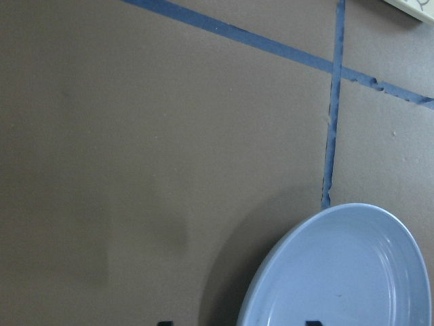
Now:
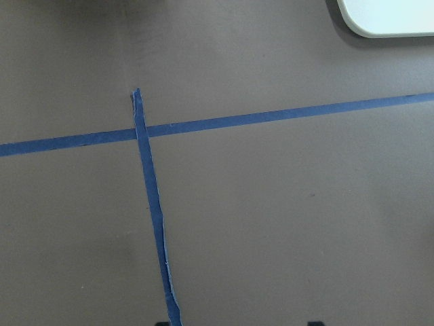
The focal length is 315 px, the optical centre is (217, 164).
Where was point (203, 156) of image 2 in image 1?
out of view
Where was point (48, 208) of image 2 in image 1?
out of view
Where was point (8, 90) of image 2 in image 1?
out of view
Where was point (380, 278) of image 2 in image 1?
[11, 290]
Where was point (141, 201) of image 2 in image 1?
out of view
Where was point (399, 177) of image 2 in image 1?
[146, 138]
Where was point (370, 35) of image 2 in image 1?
out of view
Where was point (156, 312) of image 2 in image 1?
out of view
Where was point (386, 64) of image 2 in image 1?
out of view
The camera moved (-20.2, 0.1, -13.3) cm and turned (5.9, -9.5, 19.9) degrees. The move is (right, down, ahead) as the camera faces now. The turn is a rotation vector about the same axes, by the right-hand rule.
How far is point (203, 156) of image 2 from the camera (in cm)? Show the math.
In image 1: out of view, so can't triangulate
Depth by eye: about 28.0 cm
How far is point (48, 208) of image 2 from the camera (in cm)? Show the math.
In image 1: out of view, so can't triangulate
Depth by eye: about 23.9 cm
